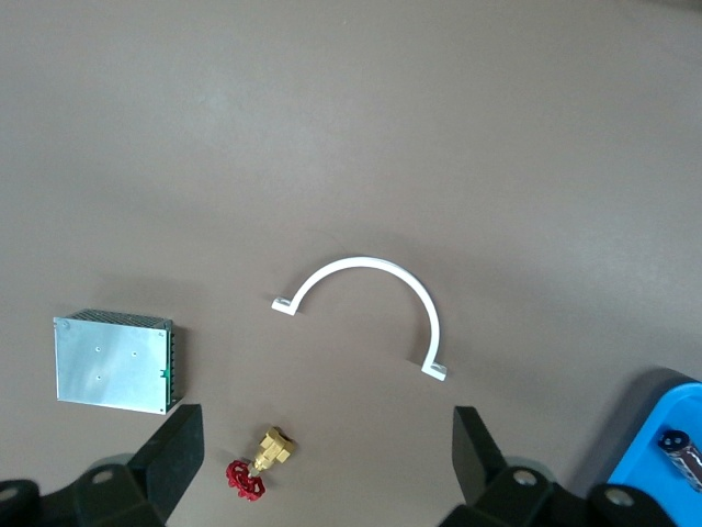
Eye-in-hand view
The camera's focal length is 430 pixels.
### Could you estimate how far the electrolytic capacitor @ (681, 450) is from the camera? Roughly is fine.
0.43 m

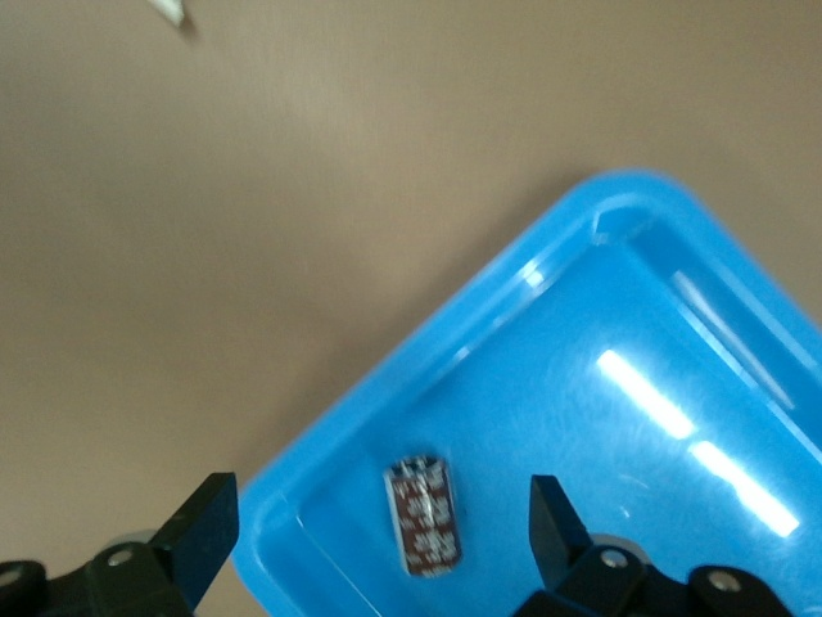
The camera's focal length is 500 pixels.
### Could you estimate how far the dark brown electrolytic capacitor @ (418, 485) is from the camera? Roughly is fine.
0.22 m

